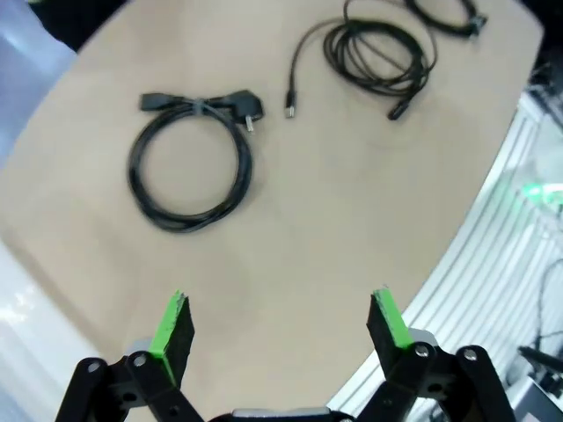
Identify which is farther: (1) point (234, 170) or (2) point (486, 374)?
(1) point (234, 170)

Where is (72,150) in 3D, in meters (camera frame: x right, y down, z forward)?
(-0.287, -0.092, 0.369)

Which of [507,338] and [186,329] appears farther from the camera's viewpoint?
[507,338]

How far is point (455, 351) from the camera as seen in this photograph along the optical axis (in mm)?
521

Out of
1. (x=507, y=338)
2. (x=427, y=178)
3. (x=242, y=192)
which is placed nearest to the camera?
(x=242, y=192)

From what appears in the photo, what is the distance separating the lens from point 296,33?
39.0 cm

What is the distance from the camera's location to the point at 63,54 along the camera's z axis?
1275 mm

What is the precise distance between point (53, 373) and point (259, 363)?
0.31 m

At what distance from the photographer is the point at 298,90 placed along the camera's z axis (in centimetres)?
38.5

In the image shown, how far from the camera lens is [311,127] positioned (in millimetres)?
382

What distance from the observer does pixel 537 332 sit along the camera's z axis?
20.88 inches

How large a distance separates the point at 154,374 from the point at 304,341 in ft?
1.01

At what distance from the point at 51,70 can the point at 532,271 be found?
2.13 meters

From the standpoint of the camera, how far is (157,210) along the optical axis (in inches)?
14.24

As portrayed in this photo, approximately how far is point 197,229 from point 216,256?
0.04 meters

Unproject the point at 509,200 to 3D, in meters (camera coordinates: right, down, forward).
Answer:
(0.473, -0.035, 0.540)

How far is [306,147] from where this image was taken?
380mm

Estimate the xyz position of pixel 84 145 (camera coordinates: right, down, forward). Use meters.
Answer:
(-0.266, -0.098, 0.371)

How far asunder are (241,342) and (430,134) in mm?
362

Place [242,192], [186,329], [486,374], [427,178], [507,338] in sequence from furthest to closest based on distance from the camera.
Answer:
[507,338]
[427,178]
[242,192]
[186,329]
[486,374]

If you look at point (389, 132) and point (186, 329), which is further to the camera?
point (389, 132)

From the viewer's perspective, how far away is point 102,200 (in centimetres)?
36.8

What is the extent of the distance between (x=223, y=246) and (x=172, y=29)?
316 mm
